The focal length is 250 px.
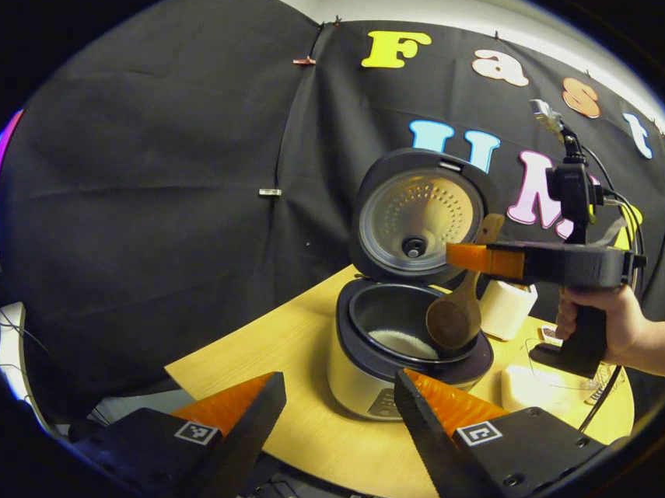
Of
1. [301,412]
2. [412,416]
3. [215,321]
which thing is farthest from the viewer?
[215,321]

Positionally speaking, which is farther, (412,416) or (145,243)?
(145,243)

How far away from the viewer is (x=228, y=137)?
0.72 m

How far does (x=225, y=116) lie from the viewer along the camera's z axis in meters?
0.67

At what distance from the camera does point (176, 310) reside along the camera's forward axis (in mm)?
713

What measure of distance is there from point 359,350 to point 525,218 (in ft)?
2.70

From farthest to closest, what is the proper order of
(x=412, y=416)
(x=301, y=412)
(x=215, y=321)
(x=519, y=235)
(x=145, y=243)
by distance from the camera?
1. (x=215, y=321)
2. (x=519, y=235)
3. (x=145, y=243)
4. (x=301, y=412)
5. (x=412, y=416)

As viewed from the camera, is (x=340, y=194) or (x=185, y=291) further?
(x=340, y=194)

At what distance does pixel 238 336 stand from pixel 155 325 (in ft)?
1.50

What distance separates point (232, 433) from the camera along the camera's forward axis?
0.213 feet

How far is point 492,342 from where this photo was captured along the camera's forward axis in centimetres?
51.7

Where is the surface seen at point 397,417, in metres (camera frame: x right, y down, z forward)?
(0.088, 0.265, 0.261)

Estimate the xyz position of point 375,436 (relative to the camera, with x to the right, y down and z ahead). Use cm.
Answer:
(6.0, 30.9, 26.0)

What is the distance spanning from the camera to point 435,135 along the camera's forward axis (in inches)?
30.36

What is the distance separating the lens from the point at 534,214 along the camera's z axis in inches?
26.25

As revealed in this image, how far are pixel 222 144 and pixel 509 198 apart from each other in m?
1.01

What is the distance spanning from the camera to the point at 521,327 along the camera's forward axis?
1.939 feet

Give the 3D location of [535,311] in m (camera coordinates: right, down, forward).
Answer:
(0.794, 0.267, 0.702)

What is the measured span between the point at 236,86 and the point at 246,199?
1.630 ft

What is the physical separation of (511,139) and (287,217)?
0.97 metres

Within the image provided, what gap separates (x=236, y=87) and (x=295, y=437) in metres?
1.06

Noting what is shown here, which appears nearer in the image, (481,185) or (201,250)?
(481,185)

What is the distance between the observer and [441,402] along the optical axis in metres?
0.09
